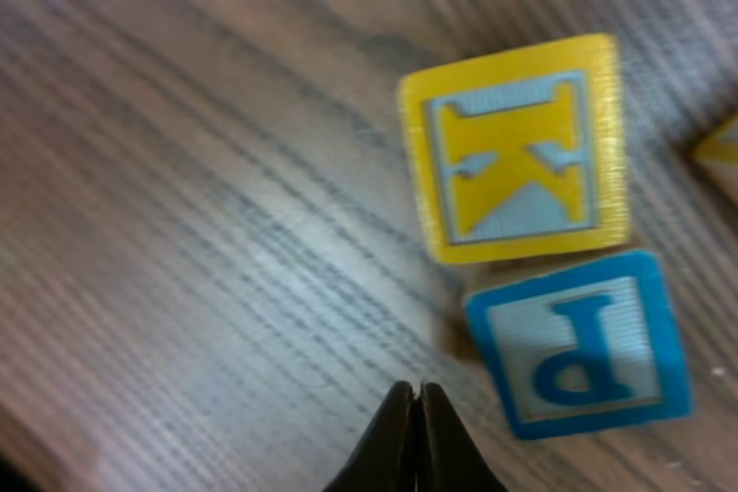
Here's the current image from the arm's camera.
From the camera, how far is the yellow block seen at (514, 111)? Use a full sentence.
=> Along the camera's viewing axis, the yellow block seen at (514, 111) is 6.2 cm out.
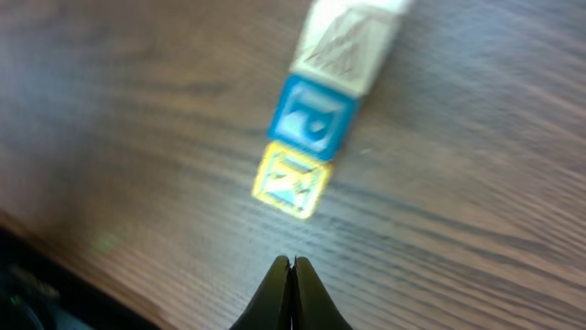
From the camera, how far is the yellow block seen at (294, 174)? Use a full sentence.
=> Along the camera's viewing axis, the yellow block seen at (294, 174) is 13.4 cm out.
